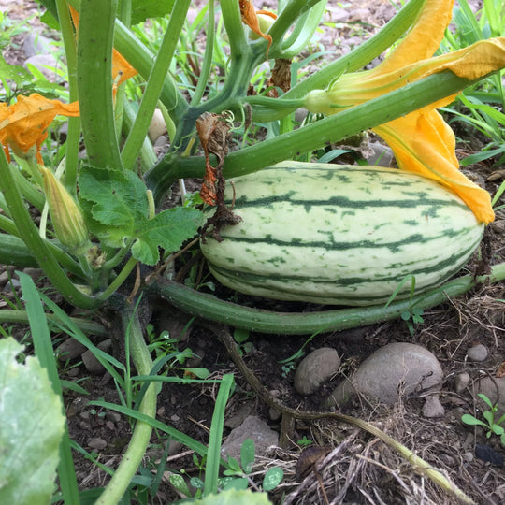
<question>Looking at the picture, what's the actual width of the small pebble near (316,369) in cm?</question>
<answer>2.1 cm</answer>
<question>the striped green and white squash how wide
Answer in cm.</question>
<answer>8.5 cm</answer>
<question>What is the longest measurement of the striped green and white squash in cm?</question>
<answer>17.8 cm</answer>
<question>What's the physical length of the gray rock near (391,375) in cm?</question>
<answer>7.3 cm</answer>
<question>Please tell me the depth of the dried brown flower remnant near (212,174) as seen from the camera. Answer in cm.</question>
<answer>53.1 cm</answer>
